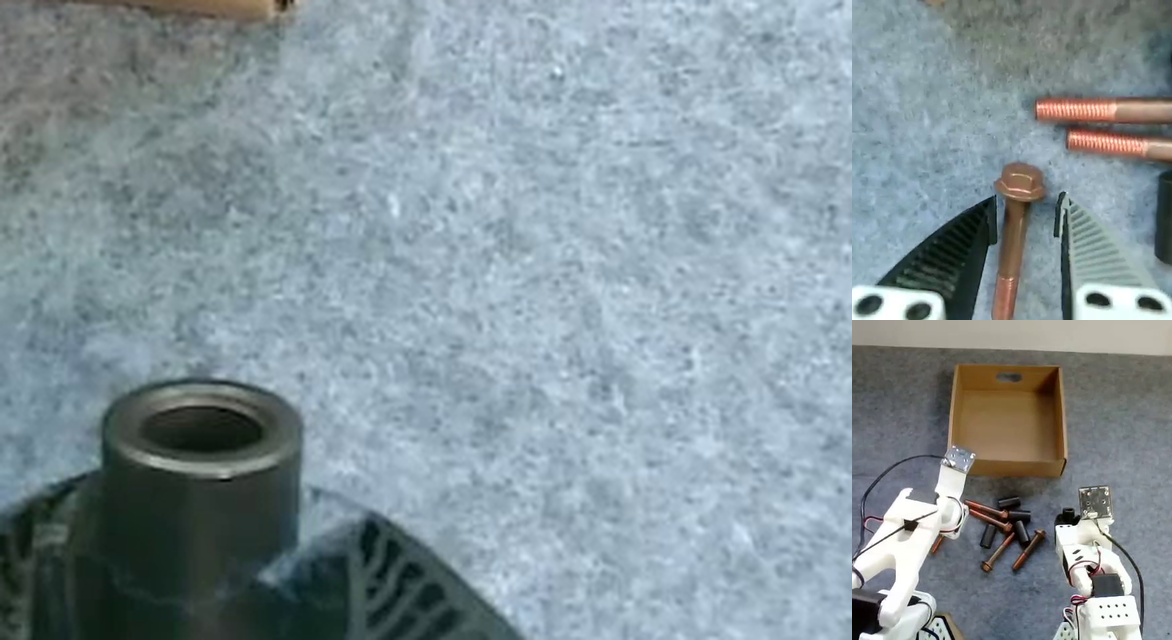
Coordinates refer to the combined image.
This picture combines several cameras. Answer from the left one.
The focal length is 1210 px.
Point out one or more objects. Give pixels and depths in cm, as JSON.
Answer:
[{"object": "black sleeve", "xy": [195, 582], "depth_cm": 10.8}]

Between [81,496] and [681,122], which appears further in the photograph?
[681,122]

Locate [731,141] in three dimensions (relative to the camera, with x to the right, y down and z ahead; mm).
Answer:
(44, -26, 179)

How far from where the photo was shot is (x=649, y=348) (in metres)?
0.17

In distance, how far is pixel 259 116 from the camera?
17.3 cm

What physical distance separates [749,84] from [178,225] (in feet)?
0.28

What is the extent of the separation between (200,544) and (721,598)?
76mm

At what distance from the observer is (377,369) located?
161 mm

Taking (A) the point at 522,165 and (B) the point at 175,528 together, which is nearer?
(B) the point at 175,528

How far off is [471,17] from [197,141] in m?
0.05

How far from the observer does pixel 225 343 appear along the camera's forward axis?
0.528 feet

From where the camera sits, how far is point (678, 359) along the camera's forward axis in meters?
0.17

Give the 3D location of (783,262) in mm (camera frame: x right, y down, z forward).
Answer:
(50, -8, 173)

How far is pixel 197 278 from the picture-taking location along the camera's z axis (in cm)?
16.4

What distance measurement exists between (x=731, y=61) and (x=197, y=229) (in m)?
0.08

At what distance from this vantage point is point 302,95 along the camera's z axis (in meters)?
0.17

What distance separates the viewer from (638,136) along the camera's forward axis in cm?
17.8
